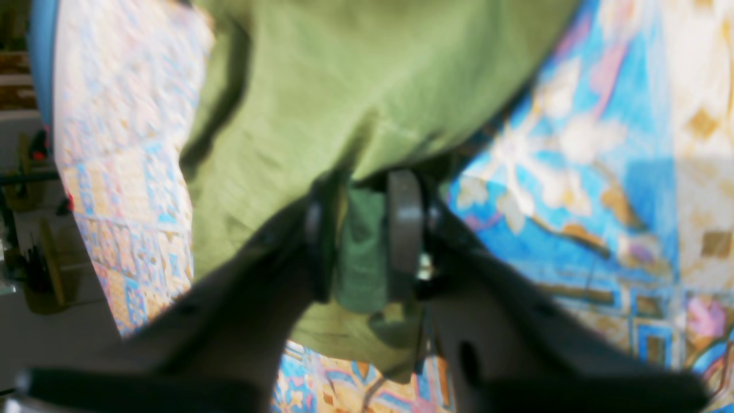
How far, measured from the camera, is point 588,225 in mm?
101

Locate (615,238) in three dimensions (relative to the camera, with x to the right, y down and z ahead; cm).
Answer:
(7.6, 0.9, 9.7)

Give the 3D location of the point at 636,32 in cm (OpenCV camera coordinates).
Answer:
(7.3, -4.9, 8.5)

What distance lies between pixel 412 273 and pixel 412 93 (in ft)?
0.190

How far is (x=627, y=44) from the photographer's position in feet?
0.285

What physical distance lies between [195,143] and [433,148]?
0.179 metres

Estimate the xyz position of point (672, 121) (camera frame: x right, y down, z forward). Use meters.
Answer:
(0.082, -0.024, 0.084)

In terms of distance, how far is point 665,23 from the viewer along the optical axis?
0.267 ft

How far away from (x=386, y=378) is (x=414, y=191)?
11.9cm

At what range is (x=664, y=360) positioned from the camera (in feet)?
0.311

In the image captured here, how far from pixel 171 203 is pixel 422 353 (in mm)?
291

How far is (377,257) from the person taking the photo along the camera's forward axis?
0.098 m

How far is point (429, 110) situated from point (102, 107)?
494 millimetres

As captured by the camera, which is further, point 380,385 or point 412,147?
point 380,385

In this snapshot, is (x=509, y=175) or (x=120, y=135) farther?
(x=120, y=135)

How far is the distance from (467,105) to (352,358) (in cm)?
14.6

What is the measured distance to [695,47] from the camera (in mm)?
79

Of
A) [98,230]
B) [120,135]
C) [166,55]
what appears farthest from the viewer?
[98,230]

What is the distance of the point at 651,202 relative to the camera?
0.296ft

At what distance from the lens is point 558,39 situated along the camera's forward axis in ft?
0.313

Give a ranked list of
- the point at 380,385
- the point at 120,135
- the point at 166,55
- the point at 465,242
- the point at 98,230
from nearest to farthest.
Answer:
the point at 465,242 → the point at 380,385 → the point at 166,55 → the point at 120,135 → the point at 98,230

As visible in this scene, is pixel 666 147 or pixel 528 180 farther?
pixel 528 180

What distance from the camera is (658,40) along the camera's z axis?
3.26 inches
